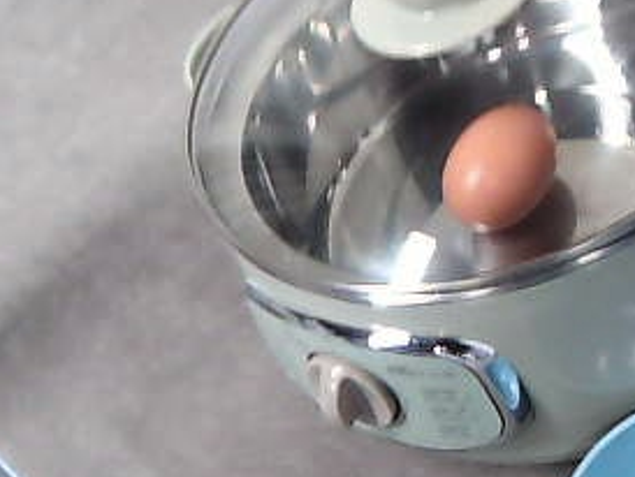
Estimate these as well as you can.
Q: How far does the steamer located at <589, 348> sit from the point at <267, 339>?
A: Best guess: 0.132 meters.
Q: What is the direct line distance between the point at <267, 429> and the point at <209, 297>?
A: I get 0.100 meters.
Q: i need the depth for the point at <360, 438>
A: Maybe 0.476 meters.
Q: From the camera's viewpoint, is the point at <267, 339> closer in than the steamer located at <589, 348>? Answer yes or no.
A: no
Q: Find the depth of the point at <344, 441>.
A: The depth is 0.479 meters.
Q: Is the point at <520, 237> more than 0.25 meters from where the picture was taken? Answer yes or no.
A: yes
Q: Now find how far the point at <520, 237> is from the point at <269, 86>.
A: I get 0.127 meters.
